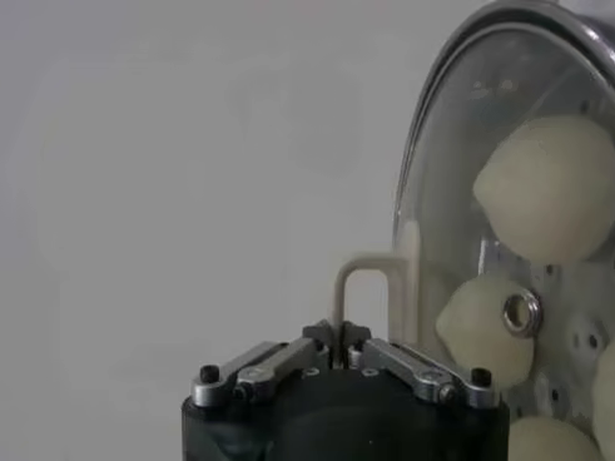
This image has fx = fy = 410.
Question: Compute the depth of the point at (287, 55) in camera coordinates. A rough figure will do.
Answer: 23 inches or so.

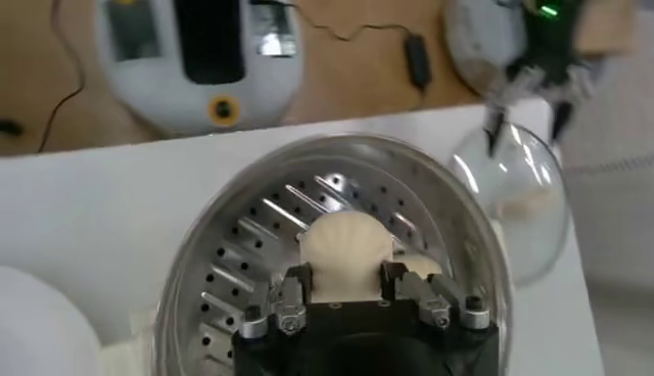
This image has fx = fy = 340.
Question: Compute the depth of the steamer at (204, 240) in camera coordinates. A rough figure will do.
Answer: 11 inches or so.

